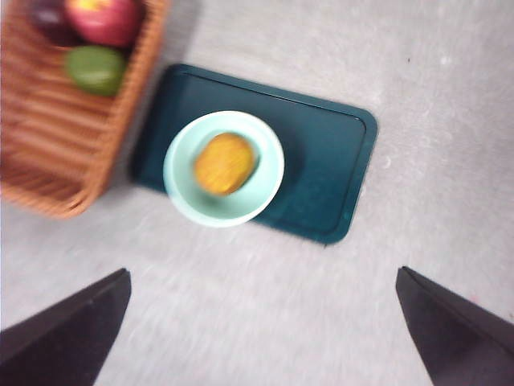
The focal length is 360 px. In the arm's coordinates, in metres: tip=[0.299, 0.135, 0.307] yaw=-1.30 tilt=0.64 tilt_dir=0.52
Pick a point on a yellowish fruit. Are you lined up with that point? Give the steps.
Yellowish fruit: pixel (95, 70)
Spot straight below the gripper: (307, 283)
Error right in the picture ≈ -0.225 m
Error up in the picture ≈ 0.224 m
Picture right, in the arm's axes = (cos(yaw), sin(yaw)) = (cos(-1.30), sin(-1.30)) = (0.267, -0.964)
Picture up, in the arm's axes = (-sin(yaw), cos(yaw)) = (0.964, 0.267)
Move = error right × picture right + error up × picture up = -0.225 × (0.267, -0.964) + 0.224 × (0.964, 0.267) = (0.156, 0.277) m
Target = tip + move = (0.299, 0.135) + (0.156, 0.277) = (0.455, 0.412) m
Length of the move = √(0.156² + 0.277²) = 0.318 m
Lined up (within 0.02 m)? 0.318 ≥ 0.02, so no
